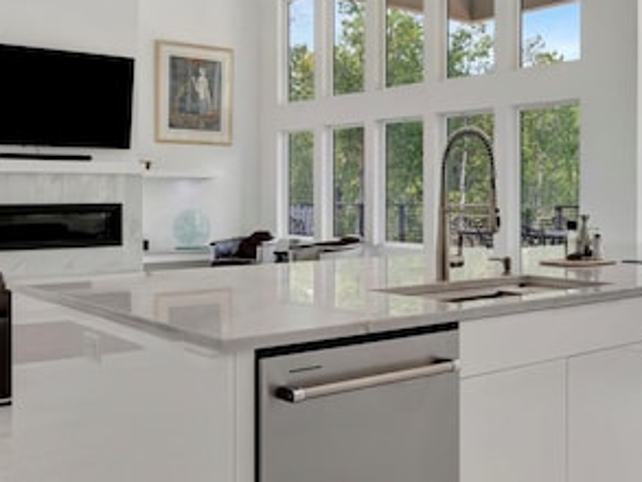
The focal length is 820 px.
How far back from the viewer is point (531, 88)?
24.4 feet

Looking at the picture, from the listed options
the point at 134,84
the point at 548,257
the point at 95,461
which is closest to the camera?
the point at 95,461

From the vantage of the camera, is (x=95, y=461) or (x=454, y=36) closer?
(x=95, y=461)

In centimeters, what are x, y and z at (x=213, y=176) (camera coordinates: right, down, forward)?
(-133, -83, 1060)

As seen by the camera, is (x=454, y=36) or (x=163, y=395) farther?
(x=454, y=36)

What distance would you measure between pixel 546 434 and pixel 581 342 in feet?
0.90

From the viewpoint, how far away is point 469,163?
8.50m

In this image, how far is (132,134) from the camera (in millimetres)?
9638

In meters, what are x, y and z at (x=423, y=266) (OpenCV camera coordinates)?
(0.39, 0.09, 3.02)

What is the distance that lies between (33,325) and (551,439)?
4.99 feet

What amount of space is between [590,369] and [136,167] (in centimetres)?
795

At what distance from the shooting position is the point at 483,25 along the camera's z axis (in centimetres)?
801

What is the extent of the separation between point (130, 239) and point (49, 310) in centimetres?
729

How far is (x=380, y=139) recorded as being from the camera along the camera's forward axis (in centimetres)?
932

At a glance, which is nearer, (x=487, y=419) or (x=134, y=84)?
(x=487, y=419)

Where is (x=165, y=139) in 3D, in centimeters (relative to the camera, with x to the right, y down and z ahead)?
(-189, -128, 1041)

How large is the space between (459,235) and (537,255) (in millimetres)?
649

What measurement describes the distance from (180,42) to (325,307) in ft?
29.7

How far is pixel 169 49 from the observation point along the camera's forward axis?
1035cm

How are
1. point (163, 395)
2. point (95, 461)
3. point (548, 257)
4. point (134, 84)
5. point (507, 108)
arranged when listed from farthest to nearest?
point (134, 84)
point (507, 108)
point (548, 257)
point (95, 461)
point (163, 395)

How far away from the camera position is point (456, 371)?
6.36 feet

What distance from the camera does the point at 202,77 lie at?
1063 cm

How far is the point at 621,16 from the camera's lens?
21.7 ft
